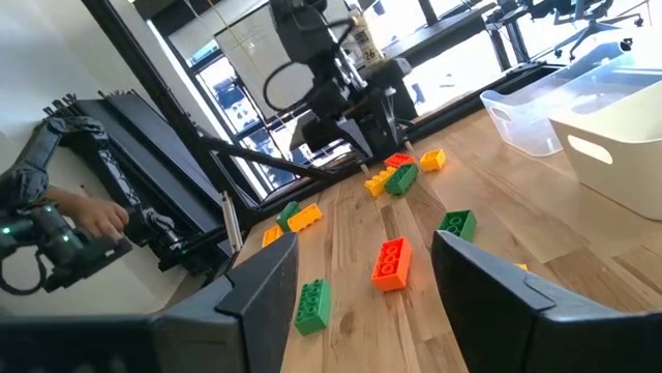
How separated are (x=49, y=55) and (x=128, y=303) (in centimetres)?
186.0

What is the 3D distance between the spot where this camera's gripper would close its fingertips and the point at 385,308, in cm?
27.0

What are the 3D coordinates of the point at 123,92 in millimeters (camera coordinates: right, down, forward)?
(-1786, -785, 2780)

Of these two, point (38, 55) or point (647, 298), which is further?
point (38, 55)

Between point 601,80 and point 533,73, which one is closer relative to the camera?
point 601,80

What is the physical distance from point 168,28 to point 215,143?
3209 millimetres

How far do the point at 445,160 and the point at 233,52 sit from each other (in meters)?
3.160

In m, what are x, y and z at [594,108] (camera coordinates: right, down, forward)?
(0.372, -0.114, 0.483)

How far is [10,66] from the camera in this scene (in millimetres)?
2084

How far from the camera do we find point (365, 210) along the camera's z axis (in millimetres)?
578

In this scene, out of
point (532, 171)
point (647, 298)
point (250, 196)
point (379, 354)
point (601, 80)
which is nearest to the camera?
point (647, 298)

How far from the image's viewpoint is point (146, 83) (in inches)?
26.99

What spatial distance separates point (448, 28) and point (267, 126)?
2.638 m

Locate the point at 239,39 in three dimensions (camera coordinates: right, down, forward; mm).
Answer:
(-932, -1393, 3175)

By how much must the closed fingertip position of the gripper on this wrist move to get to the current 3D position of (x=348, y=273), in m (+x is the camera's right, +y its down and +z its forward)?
(0.003, 0.095, 0.335)

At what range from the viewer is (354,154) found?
2.665 feet

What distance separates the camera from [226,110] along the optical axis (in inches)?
137.39

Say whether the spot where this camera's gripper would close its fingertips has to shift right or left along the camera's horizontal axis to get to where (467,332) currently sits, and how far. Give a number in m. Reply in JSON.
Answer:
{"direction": "right", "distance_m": 0.022}

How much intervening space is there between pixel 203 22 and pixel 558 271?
11.905 feet

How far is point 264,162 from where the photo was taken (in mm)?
765

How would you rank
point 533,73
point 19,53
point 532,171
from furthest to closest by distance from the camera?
point 19,53, point 533,73, point 532,171

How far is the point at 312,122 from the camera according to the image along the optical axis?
1.727ft

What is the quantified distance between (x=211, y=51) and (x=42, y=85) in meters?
1.444

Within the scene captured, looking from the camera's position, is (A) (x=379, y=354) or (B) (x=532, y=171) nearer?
(A) (x=379, y=354)

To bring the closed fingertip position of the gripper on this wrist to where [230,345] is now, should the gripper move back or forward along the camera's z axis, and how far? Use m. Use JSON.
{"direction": "back", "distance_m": 0.053}

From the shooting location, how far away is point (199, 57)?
3320mm

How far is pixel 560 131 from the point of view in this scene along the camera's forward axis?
1.105 feet
